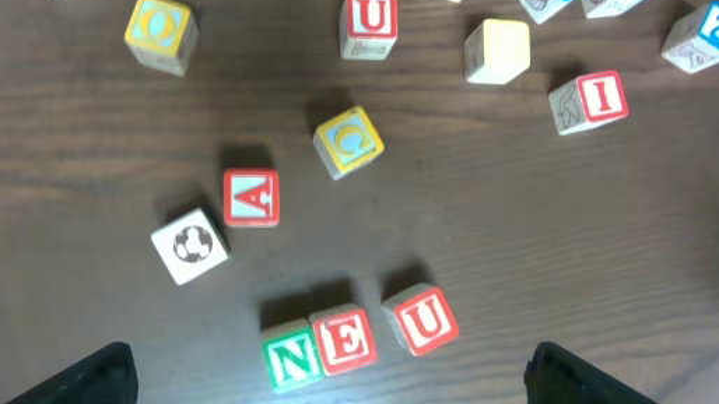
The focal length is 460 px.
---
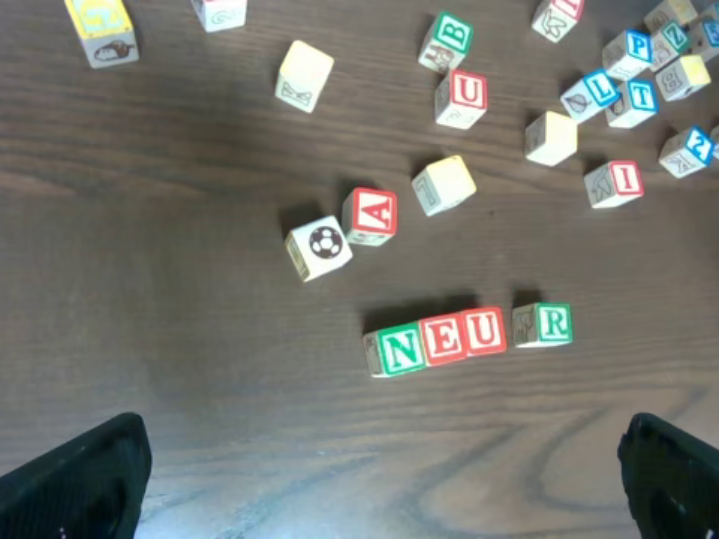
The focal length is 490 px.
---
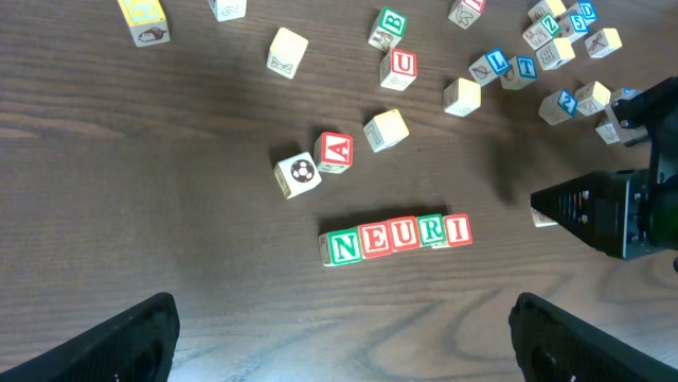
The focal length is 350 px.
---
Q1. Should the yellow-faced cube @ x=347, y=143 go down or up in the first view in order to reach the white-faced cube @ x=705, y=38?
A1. up

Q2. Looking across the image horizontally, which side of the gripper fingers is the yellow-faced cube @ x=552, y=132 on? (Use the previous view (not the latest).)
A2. right

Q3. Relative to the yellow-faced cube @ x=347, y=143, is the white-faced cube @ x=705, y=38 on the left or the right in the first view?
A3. right

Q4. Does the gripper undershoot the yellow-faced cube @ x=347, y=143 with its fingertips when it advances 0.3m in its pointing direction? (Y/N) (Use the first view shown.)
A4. N

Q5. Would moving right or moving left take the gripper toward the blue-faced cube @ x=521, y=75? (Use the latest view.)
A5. right

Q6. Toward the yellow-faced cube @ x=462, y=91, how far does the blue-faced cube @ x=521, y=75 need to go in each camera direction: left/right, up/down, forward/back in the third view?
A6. 0.088m left; 0.032m down; 0.039m back

